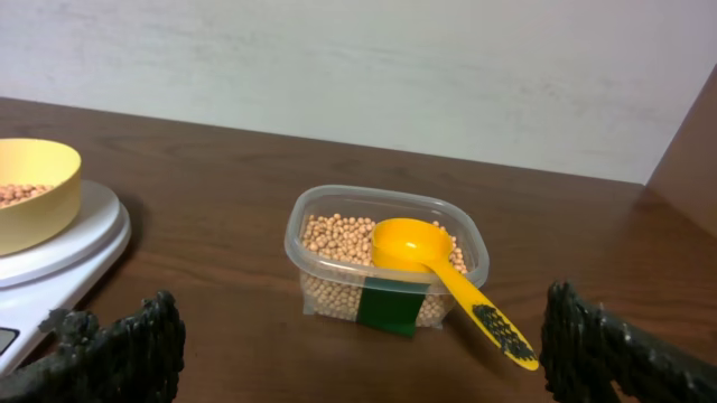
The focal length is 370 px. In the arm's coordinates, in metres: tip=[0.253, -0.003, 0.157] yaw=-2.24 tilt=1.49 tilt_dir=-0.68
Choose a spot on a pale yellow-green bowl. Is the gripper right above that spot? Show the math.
Pale yellow-green bowl: at (38, 161)
Going straight down, the gripper lands: below the picture
Offset right in the picture ≈ -0.269 m
Offset up in the picture ≈ 0.223 m
Picture right, in the arm's axes = (cos(yaw), sin(yaw)) = (cos(-2.24), sin(-2.24)) = (-0.620, -0.784)
Picture up, in the arm's axes = (-sin(yaw), cos(yaw)) = (0.784, -0.620)
Move = offset right · picture right + offset up · picture up = -0.269 · (-0.620, -0.784) + 0.223 · (0.784, -0.620) = (0.342, 0.073) m
Target = tip + move = (0.253, -0.003) + (0.342, 0.073) = (0.595, 0.070) m
Length of the move = √(0.342² + 0.073²) = 0.350 m
Lined up (within 0.02 m)? 0.350 ≥ 0.02, so no
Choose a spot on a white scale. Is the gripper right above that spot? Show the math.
White scale: at (50, 273)
Going straight down, the gripper lands: below the picture
Offset right in the picture ≈ -0.215 m
Offset up in the picture ≈ 0.141 m
Picture right, in the arm's axes = (cos(yaw), sin(yaw)) = (cos(-2.24), sin(-2.24)) = (-0.620, -0.784)
Picture up, in the arm's axes = (-sin(yaw), cos(yaw)) = (0.784, -0.620)
Move = offset right · picture right + offset up · picture up = -0.215 · (-0.620, -0.784) + 0.141 · (0.784, -0.620) = (0.244, 0.081) m
Target = tip + move = (0.253, -0.003) + (0.244, 0.081) = (0.497, 0.078) m
Length of the move = √(0.244² + 0.081²) = 0.257 m
Lined up (within 0.02 m)? 0.257 ≥ 0.02, so no
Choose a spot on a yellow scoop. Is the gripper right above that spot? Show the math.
Yellow scoop: at (411, 244)
Going straight down, the gripper lands: below the picture
Offset right in the picture ≈ 0.055 m
Offset up in the picture ≈ 0.169 m
Picture right, in the arm's axes = (cos(yaw), sin(yaw)) = (cos(-2.24), sin(-2.24)) = (-0.620, -0.784)
Picture up, in the arm's axes = (-sin(yaw), cos(yaw)) = (0.784, -0.620)
Move = offset right · picture right + offset up · picture up = 0.055 · (-0.620, -0.784) + 0.169 · (0.784, -0.620) = (0.098, -0.148) m
Target = tip + move = (0.253, -0.003) + (0.098, -0.148) = (0.351, -0.151) m
Length of the move = √(0.098² + (-0.148)²) = 0.178 m
Lined up (within 0.02 m)? 0.178 ≥ 0.02, so no
